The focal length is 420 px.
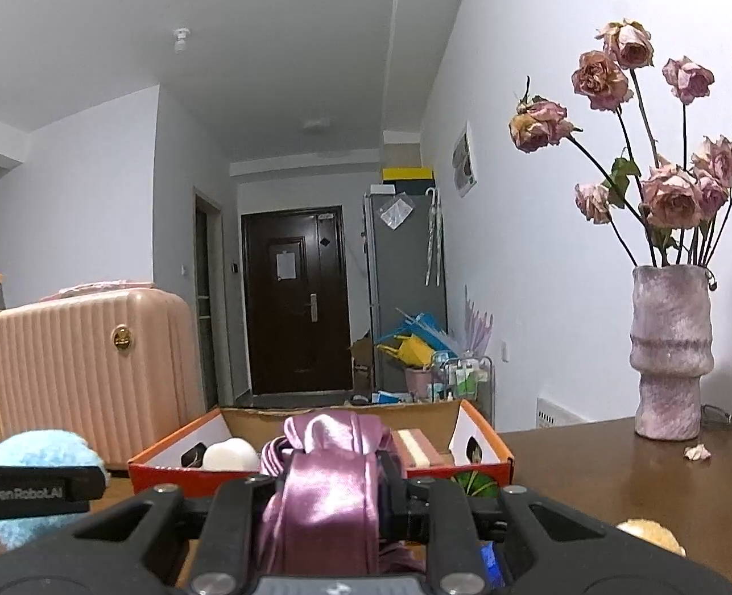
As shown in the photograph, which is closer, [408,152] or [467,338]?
[467,338]

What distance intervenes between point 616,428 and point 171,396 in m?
0.641

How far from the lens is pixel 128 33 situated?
1.944 metres

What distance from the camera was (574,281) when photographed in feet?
3.975

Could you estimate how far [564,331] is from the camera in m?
1.292

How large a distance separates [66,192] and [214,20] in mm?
1681

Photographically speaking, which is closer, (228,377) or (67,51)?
(67,51)

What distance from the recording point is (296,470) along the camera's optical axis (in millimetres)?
97

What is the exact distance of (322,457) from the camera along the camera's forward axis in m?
0.104

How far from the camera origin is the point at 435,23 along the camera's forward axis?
6.958 ft

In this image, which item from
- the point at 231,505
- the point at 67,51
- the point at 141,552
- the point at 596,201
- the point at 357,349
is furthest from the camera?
the point at 357,349

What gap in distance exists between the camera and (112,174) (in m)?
2.587

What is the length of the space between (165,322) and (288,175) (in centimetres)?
461.1

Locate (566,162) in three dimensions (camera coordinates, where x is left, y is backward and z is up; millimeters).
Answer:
(-628, -1182, 440)

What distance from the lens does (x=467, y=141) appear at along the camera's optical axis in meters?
2.205

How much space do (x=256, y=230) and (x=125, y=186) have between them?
2302mm

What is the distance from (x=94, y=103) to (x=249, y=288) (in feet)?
9.172

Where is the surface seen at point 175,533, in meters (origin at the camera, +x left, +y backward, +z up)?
(0.040, -0.072, -0.049)

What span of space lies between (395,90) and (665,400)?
3.111 m

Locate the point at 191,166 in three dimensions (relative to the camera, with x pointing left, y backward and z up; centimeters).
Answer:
(148.4, -336.6, 119.0)

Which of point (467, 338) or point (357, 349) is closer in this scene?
point (467, 338)

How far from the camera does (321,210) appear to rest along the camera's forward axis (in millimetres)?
4858

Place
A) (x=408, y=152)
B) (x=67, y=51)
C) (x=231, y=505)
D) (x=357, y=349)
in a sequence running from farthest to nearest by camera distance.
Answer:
(x=357, y=349)
(x=408, y=152)
(x=67, y=51)
(x=231, y=505)
